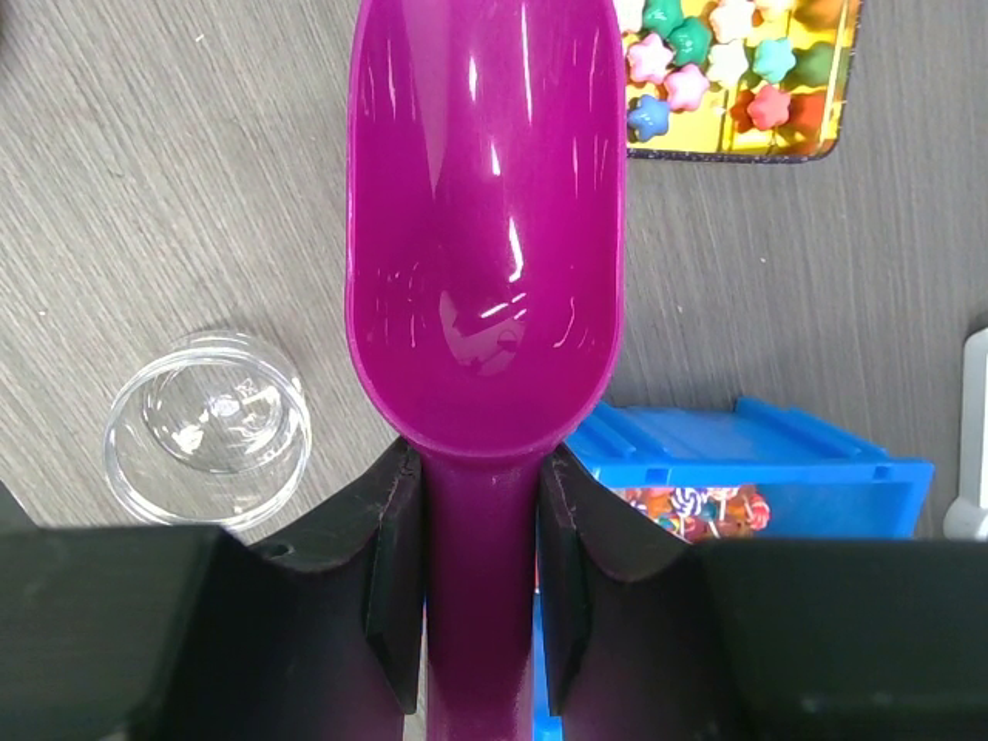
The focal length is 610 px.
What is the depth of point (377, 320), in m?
0.126
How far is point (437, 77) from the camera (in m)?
0.126
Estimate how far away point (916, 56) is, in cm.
37.0
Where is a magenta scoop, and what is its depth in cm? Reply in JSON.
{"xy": [487, 232], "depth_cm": 13.0}
